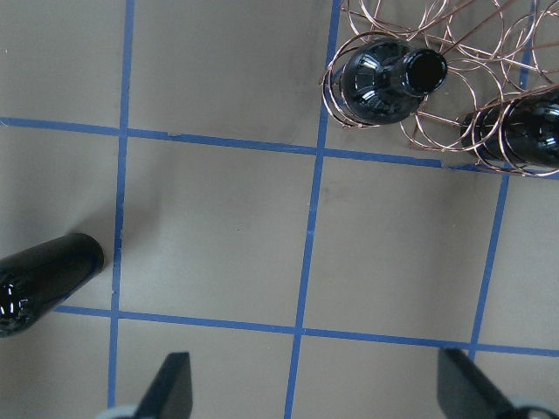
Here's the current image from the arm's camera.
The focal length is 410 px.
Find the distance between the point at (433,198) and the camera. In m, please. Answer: 0.513
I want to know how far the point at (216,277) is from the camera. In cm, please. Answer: 52.8
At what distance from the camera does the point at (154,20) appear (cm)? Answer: 47.8
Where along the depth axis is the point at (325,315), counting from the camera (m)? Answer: 0.537
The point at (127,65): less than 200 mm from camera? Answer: Nope
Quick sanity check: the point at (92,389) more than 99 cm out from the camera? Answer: Nope
